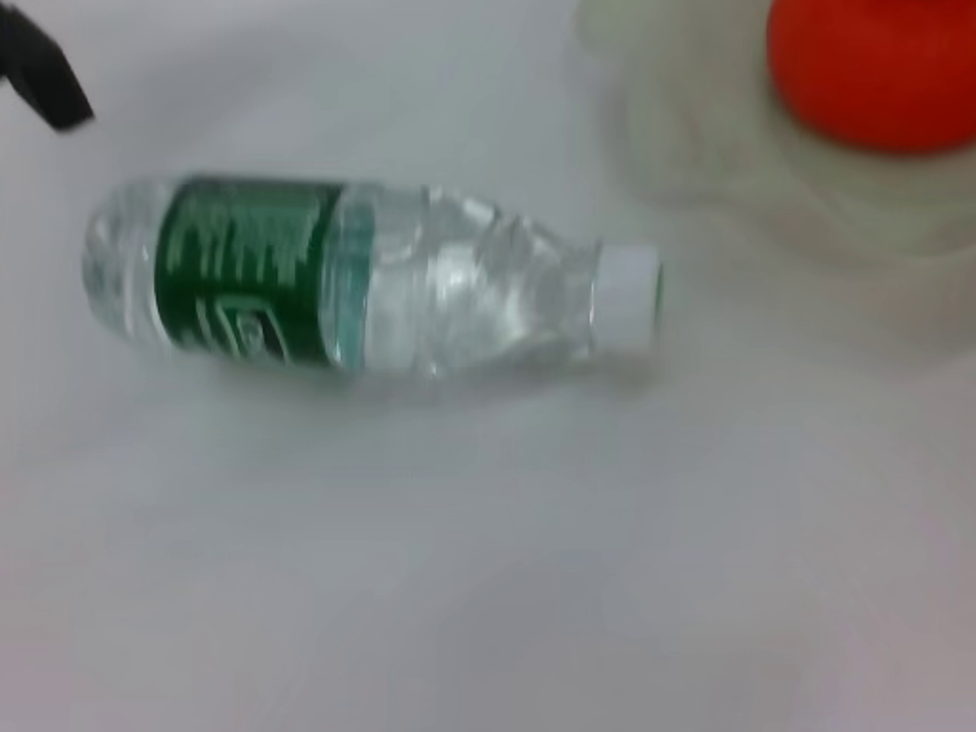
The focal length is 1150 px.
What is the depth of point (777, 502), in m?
0.320
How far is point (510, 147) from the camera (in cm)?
43.1
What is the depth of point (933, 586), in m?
0.299
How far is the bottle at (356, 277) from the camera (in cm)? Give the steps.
Physical size ≈ 17.8 cm
Edges: (82, 264), (658, 293)
Apparent size = √((658 − 82)² + (293 − 264)²) = 577 px
Distance from the camera = focal length × physical size ÷ apparent size = 1150 × 17.8 ÷ 577 = 35.5 cm
